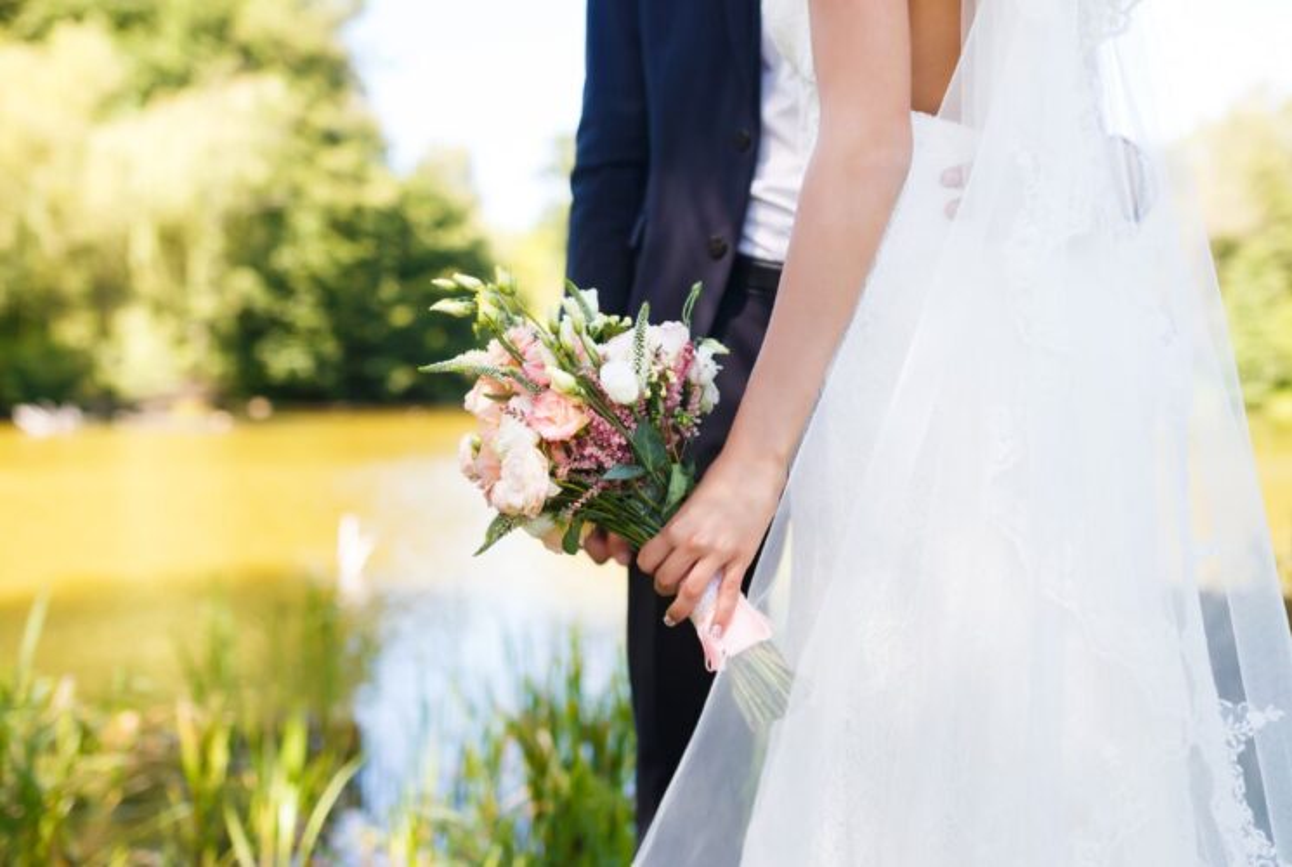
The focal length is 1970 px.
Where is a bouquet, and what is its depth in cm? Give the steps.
Pixel: (597, 437)
Edges: (462, 274), (781, 708)
Apparent size = √((781 − 462)² + (708 − 274)²) = 539 px
Real size ≈ 42.0 cm
Distance from the camera = focal length × real size ÷ apparent size = 1970 × 42.0 ÷ 539 = 153.5 cm
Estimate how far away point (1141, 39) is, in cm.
152.0
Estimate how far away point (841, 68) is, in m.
1.479
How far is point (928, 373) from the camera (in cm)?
146.3
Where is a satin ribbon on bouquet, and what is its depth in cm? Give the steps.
Pixel: (734, 632)
Edges: (701, 597), (746, 649)
Apparent size = √((746 − 701)² + (649 − 597)²) = 69 px
Real size ≈ 5.2 cm
Distance from the camera = focal length × real size ÷ apparent size = 1970 × 5.2 ÷ 69 = 148.5 cm
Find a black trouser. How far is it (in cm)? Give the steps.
Pixel: (649, 638)
Edges: (639, 836), (753, 264)
Apparent size = √((753 − 639)² + (836 − 264)²) = 583 px
Real size ≈ 52.6 cm
Distance from the camera = focal length × real size ÷ apparent size = 1970 × 52.6 ÷ 583 = 177.7 cm
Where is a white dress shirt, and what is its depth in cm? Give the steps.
Pixel: (776, 162)
Edges: (765, 30), (767, 260)
Apparent size = √((767 − 765)² + (260 − 30)²) = 230 px
Real size ≈ 20.0 cm
Distance from the camera = focal length × real size ÷ apparent size = 1970 × 20.0 ÷ 230 = 171.3 cm
